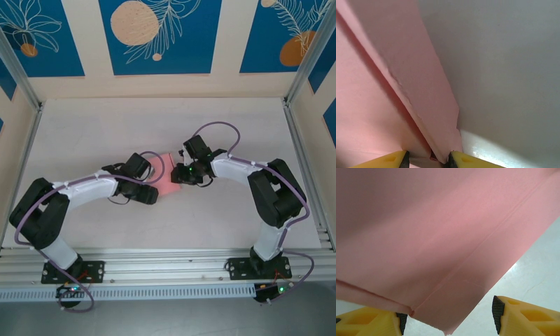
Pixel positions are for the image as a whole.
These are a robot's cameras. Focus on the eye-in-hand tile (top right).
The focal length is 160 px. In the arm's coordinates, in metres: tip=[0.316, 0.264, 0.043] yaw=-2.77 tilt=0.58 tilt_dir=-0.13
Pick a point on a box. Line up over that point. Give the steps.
Box: at (419, 96)
Going straight down, the gripper lands at: (428, 158)
Error right in the picture ≈ 0.004 m
Error up in the picture ≈ 0.039 m
Picture right, in the arm's axes = (cos(yaw), sin(yaw)) = (cos(-2.77), sin(-2.77)) = (-0.932, -0.363)
Picture up, in the arm's axes = (-sin(yaw), cos(yaw)) = (0.363, -0.932)
Move = error right × picture right + error up × picture up = 0.004 × (-0.932, -0.363) + 0.039 × (0.363, -0.932) = (0.010, -0.038) m
New position = tip + move = (0.316, 0.264) + (0.010, -0.038) = (0.326, 0.226) m
Length of the move = √(0.010² + (-0.038)²) = 0.039 m
Lined up to begin with (within 0.02 m)? 0.039 ≥ 0.02, so no
